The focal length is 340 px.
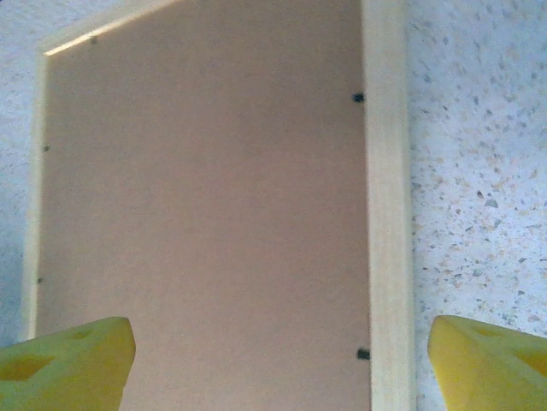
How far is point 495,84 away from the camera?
16.7 centimetres

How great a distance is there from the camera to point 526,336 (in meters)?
0.07

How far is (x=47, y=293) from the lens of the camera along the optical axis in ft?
1.11

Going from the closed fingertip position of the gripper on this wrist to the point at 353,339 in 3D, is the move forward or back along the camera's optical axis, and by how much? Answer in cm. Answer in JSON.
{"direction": "forward", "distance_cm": 10.0}

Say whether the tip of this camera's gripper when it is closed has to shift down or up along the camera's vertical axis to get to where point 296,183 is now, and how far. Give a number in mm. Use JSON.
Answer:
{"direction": "up", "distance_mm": 51}

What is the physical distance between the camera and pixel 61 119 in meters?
0.34

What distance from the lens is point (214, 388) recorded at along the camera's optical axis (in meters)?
0.24

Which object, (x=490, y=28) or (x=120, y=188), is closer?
(x=490, y=28)

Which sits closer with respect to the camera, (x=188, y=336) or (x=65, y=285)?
(x=188, y=336)

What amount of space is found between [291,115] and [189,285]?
145mm

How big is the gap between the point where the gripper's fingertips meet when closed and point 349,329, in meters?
0.12

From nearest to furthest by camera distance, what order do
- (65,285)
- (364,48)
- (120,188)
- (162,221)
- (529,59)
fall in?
(529,59), (364,48), (162,221), (120,188), (65,285)

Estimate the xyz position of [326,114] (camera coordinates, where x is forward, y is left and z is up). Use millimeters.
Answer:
(209, -32, 59)

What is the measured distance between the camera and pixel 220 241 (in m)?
0.24

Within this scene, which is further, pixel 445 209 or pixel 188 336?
pixel 188 336

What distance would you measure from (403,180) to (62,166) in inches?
12.91

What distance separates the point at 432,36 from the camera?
182 millimetres

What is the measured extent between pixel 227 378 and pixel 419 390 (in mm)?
124

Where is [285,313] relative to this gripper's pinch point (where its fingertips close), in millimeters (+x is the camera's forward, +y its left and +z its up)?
(121, -5, -32)

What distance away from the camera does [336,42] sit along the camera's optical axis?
208mm

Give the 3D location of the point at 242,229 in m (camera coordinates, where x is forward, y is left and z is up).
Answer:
(0.233, 0.022, -0.014)

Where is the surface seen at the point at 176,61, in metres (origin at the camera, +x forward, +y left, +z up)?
(0.272, 0.080, 0.121)

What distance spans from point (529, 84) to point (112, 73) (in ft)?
1.05

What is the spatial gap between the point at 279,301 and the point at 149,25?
25.8cm

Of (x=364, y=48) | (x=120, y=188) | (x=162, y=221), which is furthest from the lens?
(x=120, y=188)

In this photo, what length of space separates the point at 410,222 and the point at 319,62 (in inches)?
4.51

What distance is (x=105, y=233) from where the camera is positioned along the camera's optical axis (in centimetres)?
30.1
